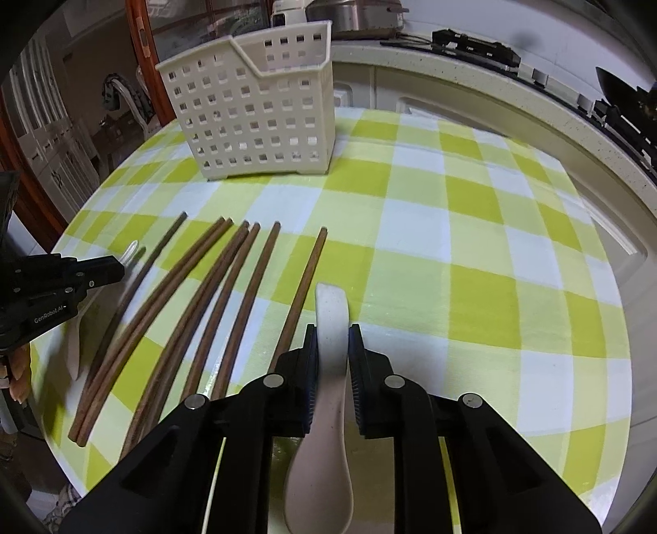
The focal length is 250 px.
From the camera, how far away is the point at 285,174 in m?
0.240

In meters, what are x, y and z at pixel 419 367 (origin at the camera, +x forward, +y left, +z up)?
(0.130, -0.050, -0.054)

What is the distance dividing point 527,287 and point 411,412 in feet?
0.518

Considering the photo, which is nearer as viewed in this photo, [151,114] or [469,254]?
[469,254]

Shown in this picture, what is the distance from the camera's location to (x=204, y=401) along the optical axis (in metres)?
0.064

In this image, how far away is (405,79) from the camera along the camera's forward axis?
374mm

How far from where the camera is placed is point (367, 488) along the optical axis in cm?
9.4

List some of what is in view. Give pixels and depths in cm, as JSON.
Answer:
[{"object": "checked tablecloth", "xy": [472, 255], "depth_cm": 17.1}, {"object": "broad white spoon", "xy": [328, 390], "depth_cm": 11.0}]

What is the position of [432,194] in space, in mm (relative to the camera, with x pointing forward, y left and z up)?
(210, -92, 70)

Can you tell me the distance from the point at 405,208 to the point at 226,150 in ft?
0.584

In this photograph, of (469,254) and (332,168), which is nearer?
(469,254)

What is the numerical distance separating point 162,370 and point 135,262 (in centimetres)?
12.1

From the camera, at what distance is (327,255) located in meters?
0.178

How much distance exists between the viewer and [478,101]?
306 mm

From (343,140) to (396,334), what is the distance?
23.7cm

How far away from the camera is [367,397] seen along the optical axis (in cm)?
7.1

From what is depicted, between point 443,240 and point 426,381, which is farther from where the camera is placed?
point 443,240

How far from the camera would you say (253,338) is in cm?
14.6
